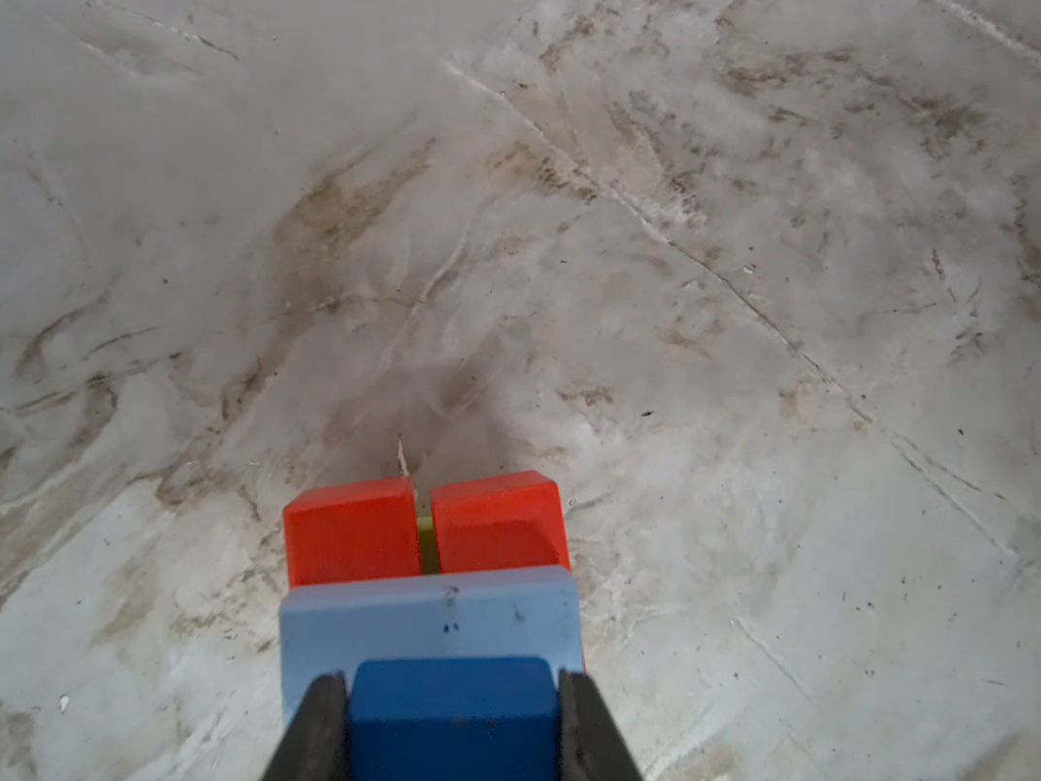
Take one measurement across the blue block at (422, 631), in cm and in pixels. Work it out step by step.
Actual span ≈ 6.0 cm
Edge pixels: (281, 656), (579, 605)
Apparent span = sqrt((579 - 281)^2 + (656 - 605)^2) = 302 px
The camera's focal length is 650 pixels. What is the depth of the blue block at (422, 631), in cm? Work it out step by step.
Depth = focal length * actual span / apparent span = 650 * 6.0 / 302 = 12.9 cm
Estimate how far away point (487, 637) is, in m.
0.131
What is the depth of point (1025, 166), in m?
0.213
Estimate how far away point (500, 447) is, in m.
0.195
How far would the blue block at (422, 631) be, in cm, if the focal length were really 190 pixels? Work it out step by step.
Depth = focal length * actual span / apparent span = 190 * 6.0 / 302 = 3.8 cm
